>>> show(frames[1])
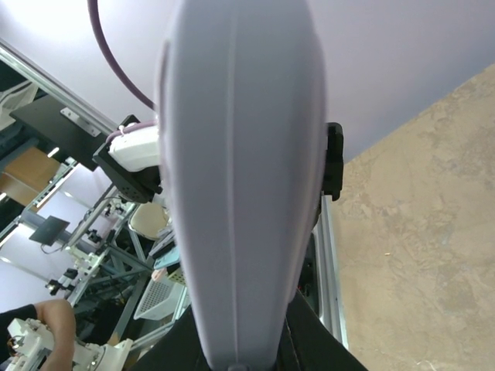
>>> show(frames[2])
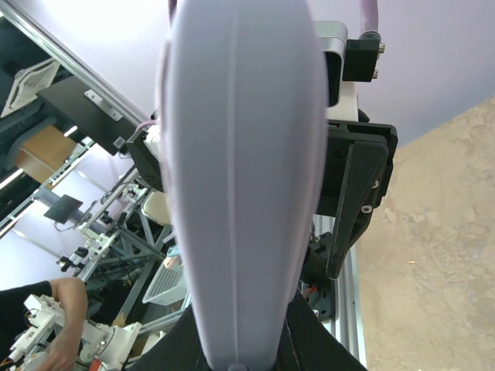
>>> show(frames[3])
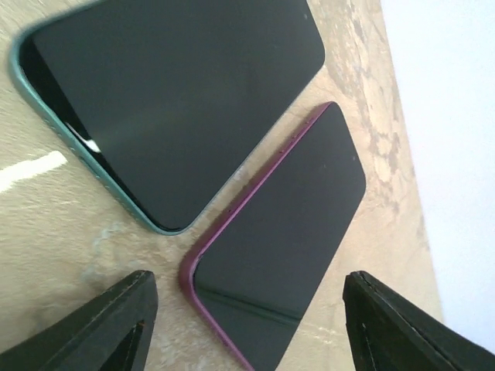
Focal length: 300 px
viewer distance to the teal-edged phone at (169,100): 10 cm
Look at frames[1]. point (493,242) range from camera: 38 cm
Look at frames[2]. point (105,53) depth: 74 cm
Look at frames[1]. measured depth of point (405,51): 63 cm
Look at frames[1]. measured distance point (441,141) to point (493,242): 24 cm
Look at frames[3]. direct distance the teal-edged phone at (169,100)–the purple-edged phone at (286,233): 8 cm
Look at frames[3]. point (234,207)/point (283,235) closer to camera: Point (234,207)
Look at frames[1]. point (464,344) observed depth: 34 cm
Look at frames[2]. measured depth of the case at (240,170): 4 cm
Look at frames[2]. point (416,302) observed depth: 43 cm
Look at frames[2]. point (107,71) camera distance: 78 cm
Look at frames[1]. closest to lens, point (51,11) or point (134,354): Point (51,11)
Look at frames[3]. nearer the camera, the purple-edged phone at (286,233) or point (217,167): Point (217,167)
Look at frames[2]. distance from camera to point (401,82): 65 cm
